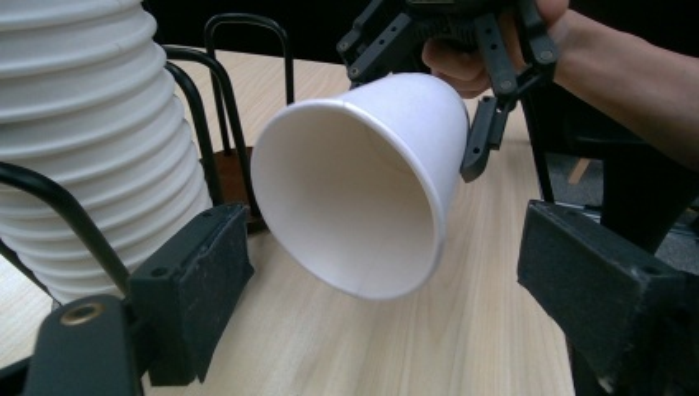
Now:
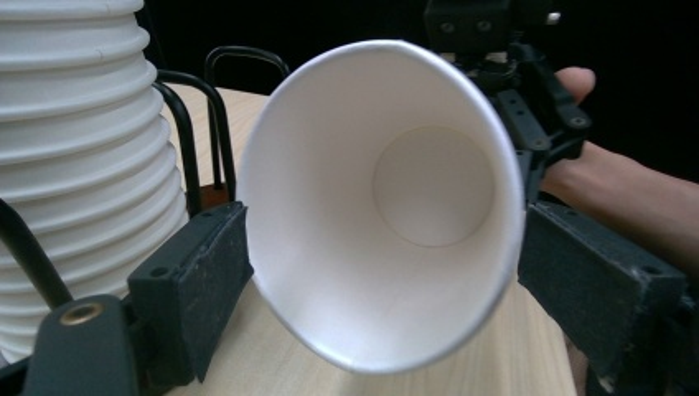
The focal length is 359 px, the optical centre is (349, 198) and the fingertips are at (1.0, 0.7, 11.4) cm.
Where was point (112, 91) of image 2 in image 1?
[132, 79]
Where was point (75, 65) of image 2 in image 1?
[99, 60]
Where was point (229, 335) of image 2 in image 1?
[253, 288]
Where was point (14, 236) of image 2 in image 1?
[70, 213]
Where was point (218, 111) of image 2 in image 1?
[222, 81]
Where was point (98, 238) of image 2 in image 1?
[133, 211]
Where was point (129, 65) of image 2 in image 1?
[143, 52]
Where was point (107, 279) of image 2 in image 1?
[145, 246]
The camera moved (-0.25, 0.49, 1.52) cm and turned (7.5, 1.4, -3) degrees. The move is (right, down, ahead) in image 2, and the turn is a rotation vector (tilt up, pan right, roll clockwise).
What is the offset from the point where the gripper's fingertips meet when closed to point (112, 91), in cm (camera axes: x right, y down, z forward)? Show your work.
Same point in image 1: (132, 79)
Lens distortion: small
With the camera's turn undone = (132, 79) rotated by (-7.5, -1.4, 3) degrees = (133, 117)
Parallax in y = 117 - 91 = 26 px
Pixels from centre = 117 - 198 = -81 px
Depth = (focal length * move down - pixels from centre * move ahead) / parallax = (359 * 0.49 - (-81) * 1.52) / 26 = (175.91 - (-123.12)) / 26 = 299.03 / 26 = 11.5 cm
Right of the camera = (x - centre x) * depth / focal length = (112 - 349) * 11.5 / 359 = -7.6 cm
Down from the camera = (y - centre y) * depth / focal length = (91 - 198) * 11.5 / 359 = -3.4 cm
From the fingertips = (right, down, depth) - fingertips = (-7.6, -3.4, 11.5) - (1.0, 0.7, 11.4) = (-8.6, -4.1, 0.1) cm
Is that point where the fingertips would close? no
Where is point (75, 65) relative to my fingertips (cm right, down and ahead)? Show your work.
Same point in image 1: (99, 60)
Lens distortion: small
With the camera's turn undone = (99, 60) rotated by (-7.5, -1.4, 3) degrees = (103, 97)
Parallax in y = 97 - 65 = 32 px
Pixels from centre = 97 - 198 = -101 px
Depth = (focal length * move down - pixels from centre * move ahead) / parallax = (359 * 0.49 - (-101) * 1.52) / 32 = (175.91 - (-153.52)) / 32 = 329.43 / 32 = 10.3 cm
Right of the camera ≈ -8.0 cm
Down from the camera ≈ -3.9 cm
From the fingertips = (right, down, depth) - fingertips = (-8.0, -3.9, 10.3) - (1.0, 0.7, 11.4) = (-9.0, -4.6, -1.1) cm
Is that point where the fingertips would close? no
